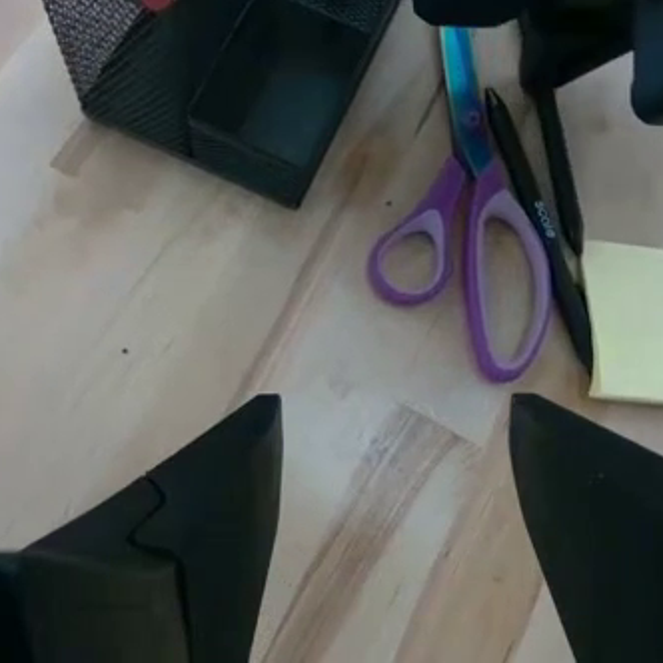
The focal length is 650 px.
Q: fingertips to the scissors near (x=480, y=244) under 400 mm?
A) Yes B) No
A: A
